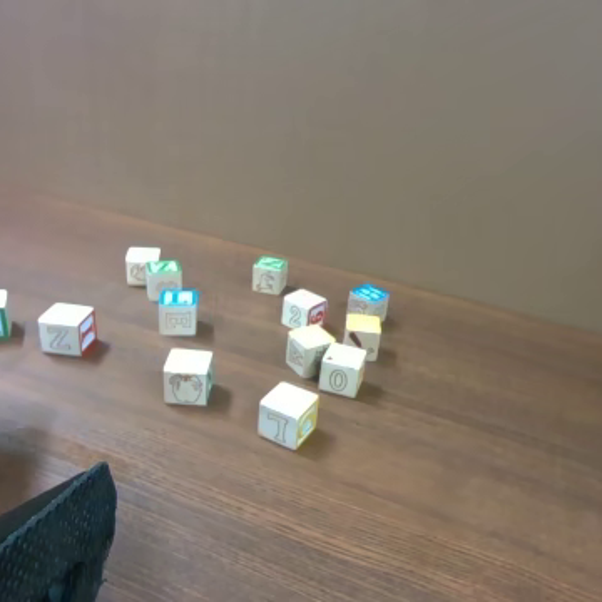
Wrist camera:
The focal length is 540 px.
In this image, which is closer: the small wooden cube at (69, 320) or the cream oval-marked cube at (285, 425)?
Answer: the cream oval-marked cube
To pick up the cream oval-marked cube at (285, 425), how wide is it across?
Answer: ~4.1 centimetres
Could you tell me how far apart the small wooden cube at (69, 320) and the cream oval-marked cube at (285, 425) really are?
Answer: ~19.8 centimetres
